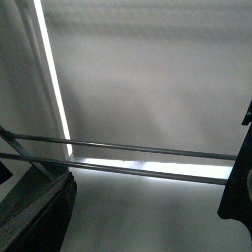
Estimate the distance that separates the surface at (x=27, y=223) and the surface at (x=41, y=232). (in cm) about 0.7 cm
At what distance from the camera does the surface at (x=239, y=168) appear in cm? about 71.6 cm
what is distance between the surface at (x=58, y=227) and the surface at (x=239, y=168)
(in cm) about 77.2 cm
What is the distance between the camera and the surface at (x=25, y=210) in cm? about 7.5 cm
